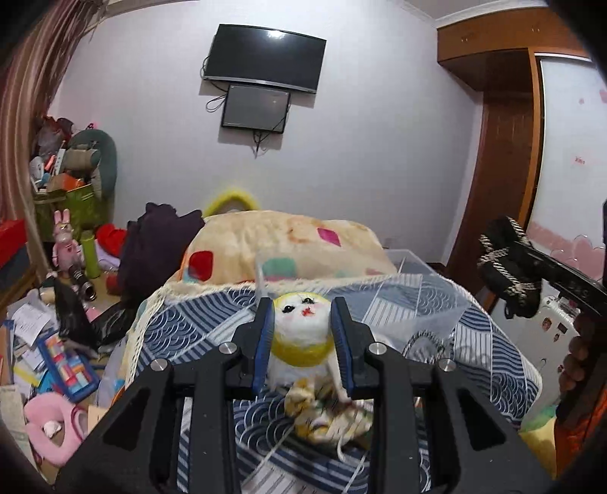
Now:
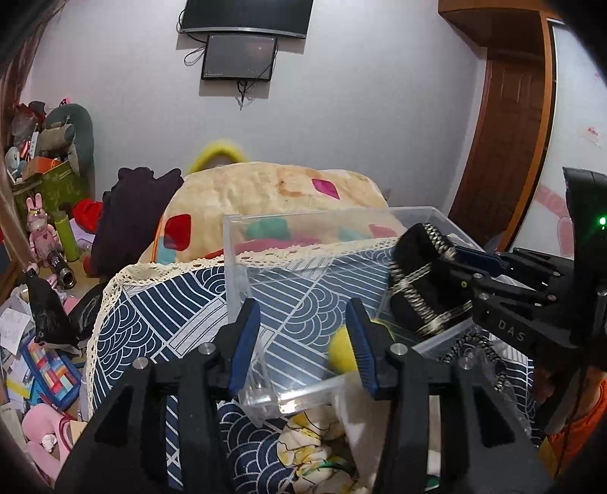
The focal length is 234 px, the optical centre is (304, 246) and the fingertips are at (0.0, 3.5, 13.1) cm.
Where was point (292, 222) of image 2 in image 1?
[299, 263]
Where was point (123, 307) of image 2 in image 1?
[170, 310]
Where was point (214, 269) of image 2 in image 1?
[242, 291]
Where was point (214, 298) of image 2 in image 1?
[241, 309]
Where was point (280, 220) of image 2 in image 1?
[289, 261]
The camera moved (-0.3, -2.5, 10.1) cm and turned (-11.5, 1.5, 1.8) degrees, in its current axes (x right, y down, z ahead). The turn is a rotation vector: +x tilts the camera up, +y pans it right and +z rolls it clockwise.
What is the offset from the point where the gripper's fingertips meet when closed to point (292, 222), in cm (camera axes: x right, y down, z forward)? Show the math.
Match in image 1: (299, 263)
Lens distortion: small
With the camera's turn undone = (299, 263) rotated by (11.5, -1.5, -1.8) degrees = (293, 216)
Parallax in y = 216 − 222 = -6 px, too small to triangulate
Estimated depth ≈ 22.7 cm
Right of the camera = (x − centre x) × depth ÷ focal length = (292 − 304) × 22.7 ÷ 234 = -1.2 cm
Down from the camera = (y − centre y) × depth ÷ focal length = (222 − 246) × 22.7 ÷ 234 = -2.3 cm
From the fingertips = (right, down, depth) − fingertips = (-1.2, -2.3, 22.7) − (0.0, 3.5, 13.1) = (-1.2, -5.8, 9.6) cm
Between the fingers? no
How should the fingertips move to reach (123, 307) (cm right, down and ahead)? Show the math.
Match in image 1: (170, 310)
Lens distortion: too large to triangulate
Estimated depth ≈ 18.2 cm
Right of the camera ≈ -18.7 cm
Down from the camera ≈ 6.4 cm
From the fingertips = (right, down, depth) − fingertips = (-18.7, 6.4, 18.2) − (0.0, 3.5, 13.1) = (-18.7, 2.9, 5.1) cm
Between the fingers? no
